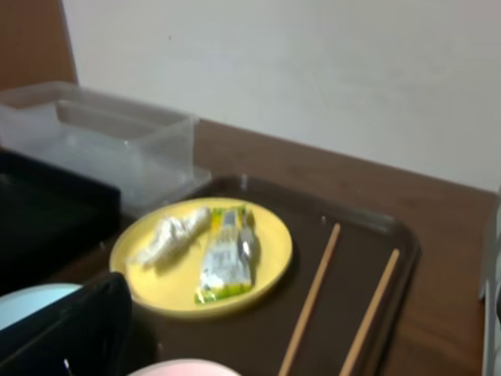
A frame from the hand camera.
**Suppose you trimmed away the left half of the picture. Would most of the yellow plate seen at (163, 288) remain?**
no

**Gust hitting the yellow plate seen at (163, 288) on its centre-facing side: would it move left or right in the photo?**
left

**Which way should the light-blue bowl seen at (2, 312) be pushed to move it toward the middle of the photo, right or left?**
right

